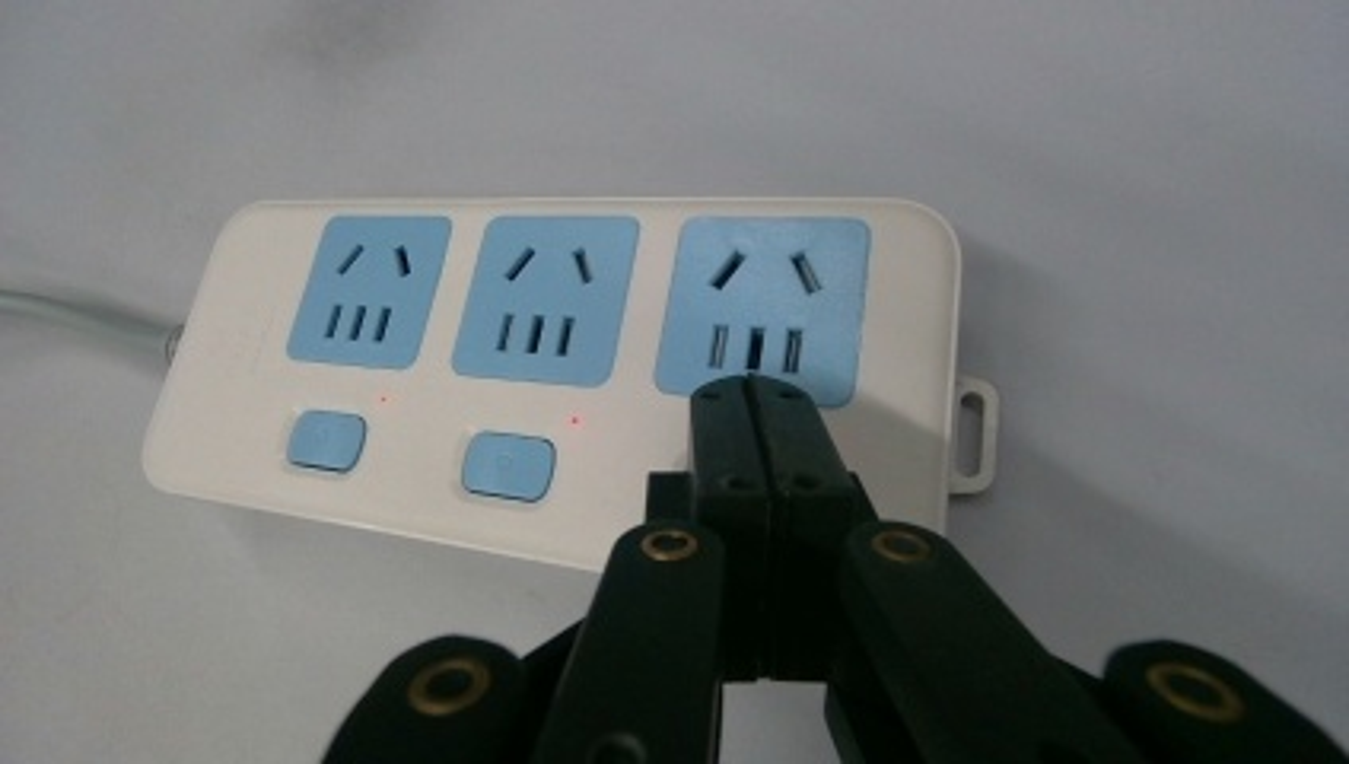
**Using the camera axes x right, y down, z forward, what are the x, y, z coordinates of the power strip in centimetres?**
(-4.4, -0.6, 13.5)

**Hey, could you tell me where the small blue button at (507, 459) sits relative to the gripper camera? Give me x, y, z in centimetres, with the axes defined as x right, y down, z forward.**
(-3.0, 1.4, 12.4)

